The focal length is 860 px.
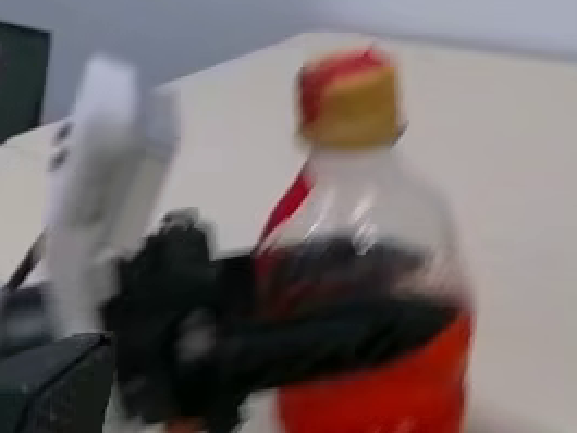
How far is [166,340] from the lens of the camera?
249mm

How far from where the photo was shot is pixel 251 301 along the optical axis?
26.1 centimetres

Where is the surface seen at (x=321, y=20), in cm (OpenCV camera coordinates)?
(3.7, -21.1, 96.1)

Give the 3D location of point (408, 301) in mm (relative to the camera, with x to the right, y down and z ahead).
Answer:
(35, 25, 252)

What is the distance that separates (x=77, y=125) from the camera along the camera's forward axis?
228mm

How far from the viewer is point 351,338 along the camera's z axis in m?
0.247

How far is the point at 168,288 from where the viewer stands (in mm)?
251

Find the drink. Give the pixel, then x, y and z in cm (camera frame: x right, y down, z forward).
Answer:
(379,403), at (2.9, 6.0, 27.1)

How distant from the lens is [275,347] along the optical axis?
9.77 inches

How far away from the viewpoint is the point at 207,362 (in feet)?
0.818

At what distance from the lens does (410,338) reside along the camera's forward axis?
0.251m
